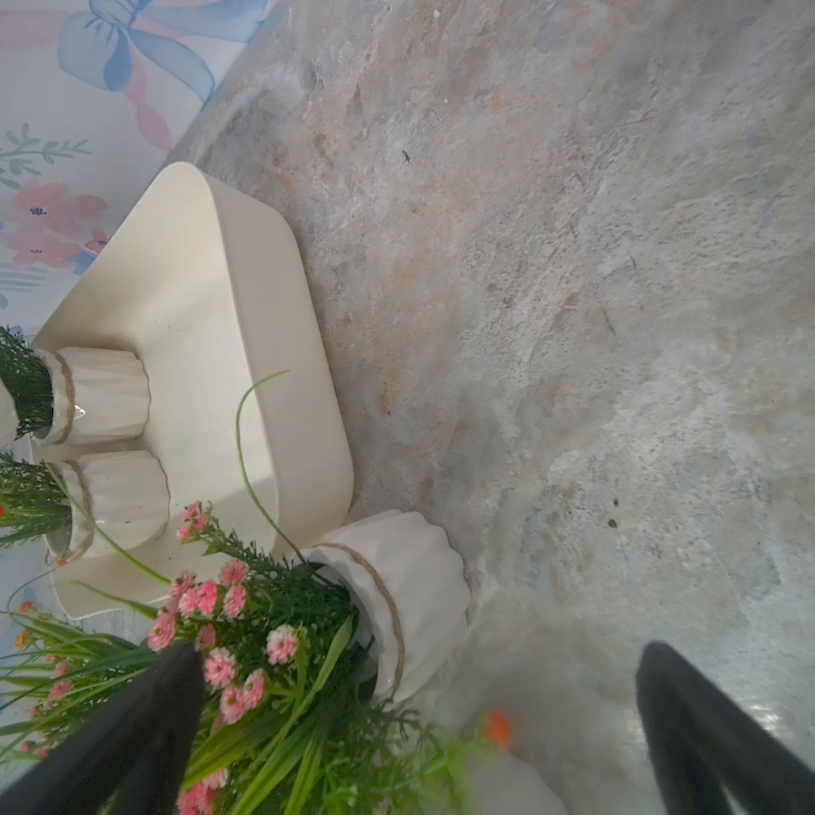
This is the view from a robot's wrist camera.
<question>What's the horizontal offset of the pot @ (389, 555) from the tool tip in this view, in inches? Round it.</question>
<answer>left 1</answer>
<question>Please tell me the depth of the pot @ (389, 555) as seen from the camera. I need it in inches. Round it. Digits only.</question>
<answer>10</answer>
